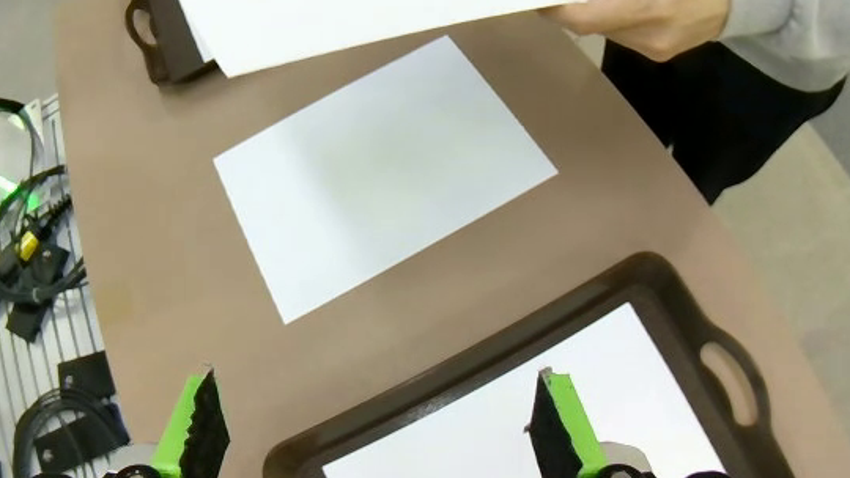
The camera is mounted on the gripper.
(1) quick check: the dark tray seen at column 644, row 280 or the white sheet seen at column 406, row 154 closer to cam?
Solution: the dark tray
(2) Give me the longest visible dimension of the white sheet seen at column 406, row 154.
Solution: about 258 millimeters
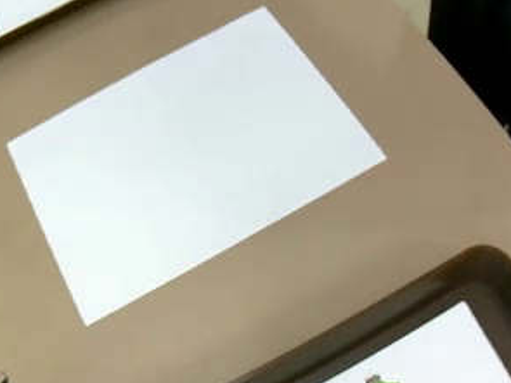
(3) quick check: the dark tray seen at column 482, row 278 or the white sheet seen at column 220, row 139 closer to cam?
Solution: the dark tray
